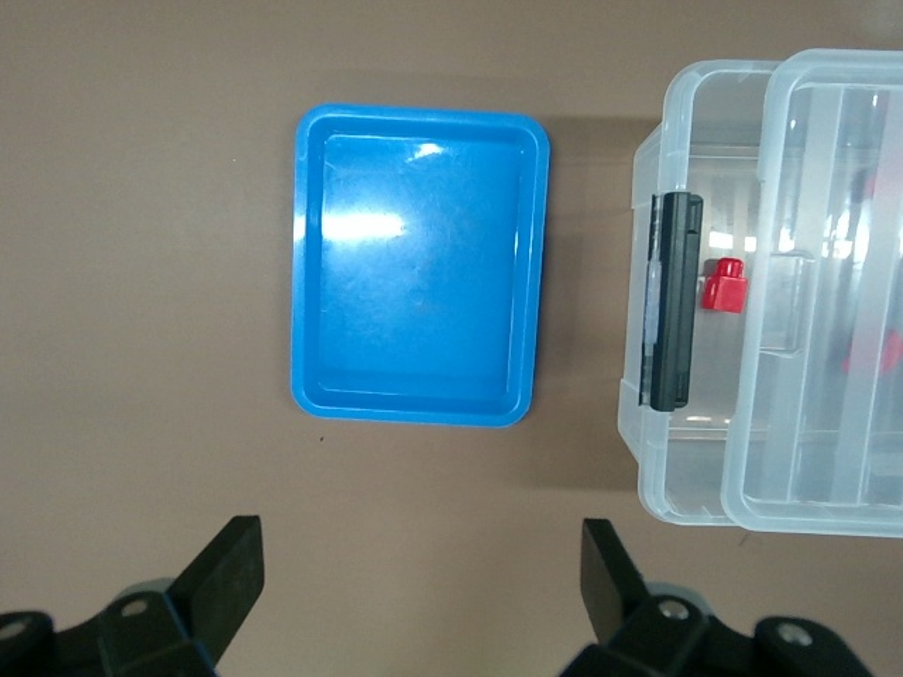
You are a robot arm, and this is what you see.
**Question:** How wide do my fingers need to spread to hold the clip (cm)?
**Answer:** 3.8

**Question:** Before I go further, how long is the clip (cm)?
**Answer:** 17.7

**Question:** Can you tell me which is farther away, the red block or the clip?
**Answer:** red block

